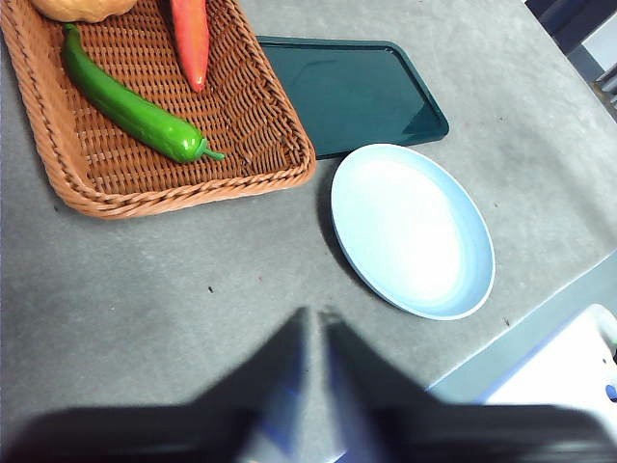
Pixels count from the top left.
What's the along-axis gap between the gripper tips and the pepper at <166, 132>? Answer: 22.5 cm
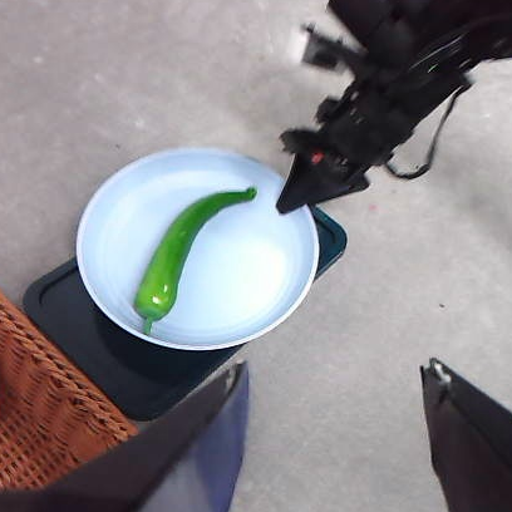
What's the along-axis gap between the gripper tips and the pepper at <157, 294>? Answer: 31.6 cm
